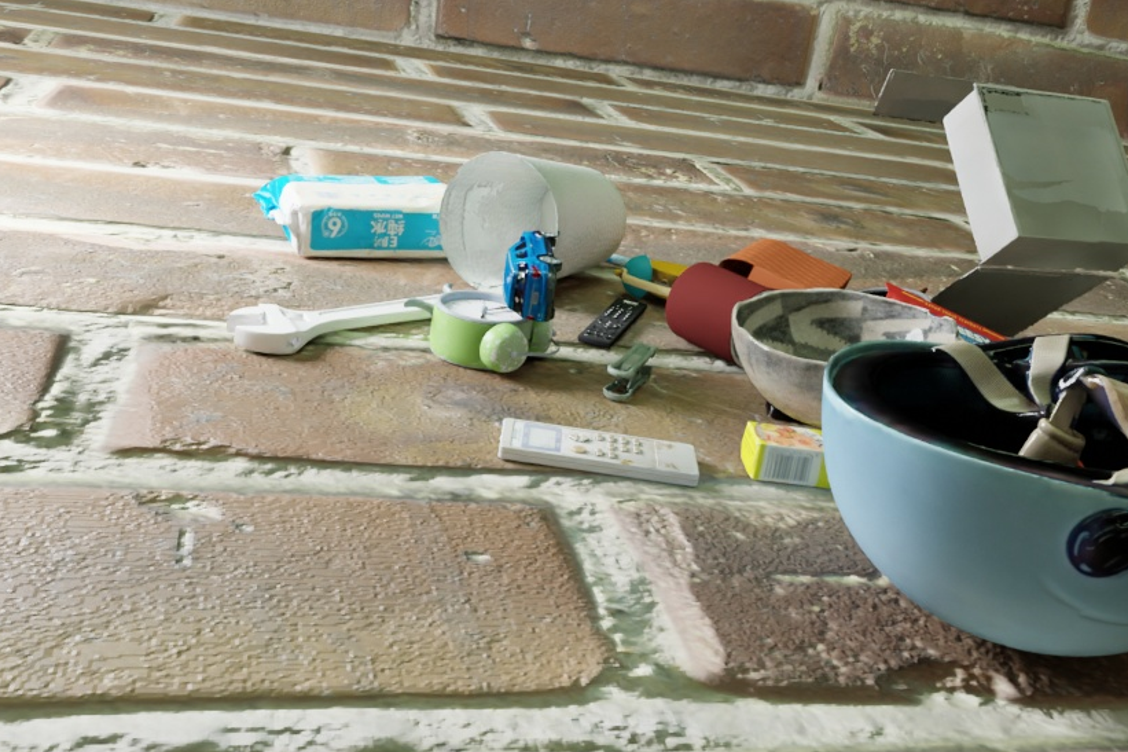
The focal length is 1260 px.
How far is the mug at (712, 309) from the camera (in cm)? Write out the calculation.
Edges: (691, 265), (734, 362)
Actual size ≈ 9.5 cm
Apparent size = √((734 - 691)² + (362 - 265)²) = 106 px
Depth = focal length · actual size / apparent size = 1260 · 9.5 / 106 = 112.9 cm
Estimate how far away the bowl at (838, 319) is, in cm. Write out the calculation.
Edges: (732, 338), (958, 338)
Actual size ≈ 17.0 cm
Apparent size = 958 - 732 = 226 px
Depth = focal length · actual size / apparent size = 1260 · 17.0 / 226 = 94.8 cm
